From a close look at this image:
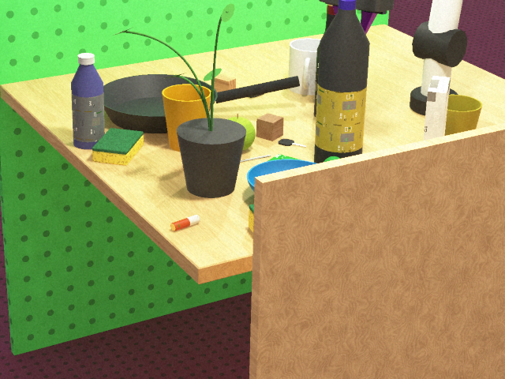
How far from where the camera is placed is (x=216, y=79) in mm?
2494

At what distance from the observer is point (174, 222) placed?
1921mm

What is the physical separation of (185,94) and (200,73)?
14.85 inches

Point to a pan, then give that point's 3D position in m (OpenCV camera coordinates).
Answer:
[150,100], at (-0.211, -0.183, 2.445)

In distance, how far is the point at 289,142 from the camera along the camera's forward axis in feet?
7.43

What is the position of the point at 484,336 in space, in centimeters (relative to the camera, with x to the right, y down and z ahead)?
(37.3, 23.7, 191.1)

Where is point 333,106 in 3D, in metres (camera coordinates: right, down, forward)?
(0.143, -0.147, 2.097)

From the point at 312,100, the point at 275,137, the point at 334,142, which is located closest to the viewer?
the point at 334,142

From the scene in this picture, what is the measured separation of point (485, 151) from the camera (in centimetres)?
175.0

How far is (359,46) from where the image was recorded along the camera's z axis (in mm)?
2056

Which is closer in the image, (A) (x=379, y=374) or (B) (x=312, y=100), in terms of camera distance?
(A) (x=379, y=374)

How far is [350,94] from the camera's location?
82.13 inches

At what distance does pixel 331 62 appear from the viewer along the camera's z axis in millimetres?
2068

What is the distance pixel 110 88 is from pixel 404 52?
0.75 meters

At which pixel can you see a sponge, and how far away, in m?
[117, 146], 2.162 m

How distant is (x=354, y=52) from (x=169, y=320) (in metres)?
1.13

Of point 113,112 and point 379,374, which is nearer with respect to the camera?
point 379,374

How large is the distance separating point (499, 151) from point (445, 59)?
62.2 cm

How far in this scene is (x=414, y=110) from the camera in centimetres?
242.8
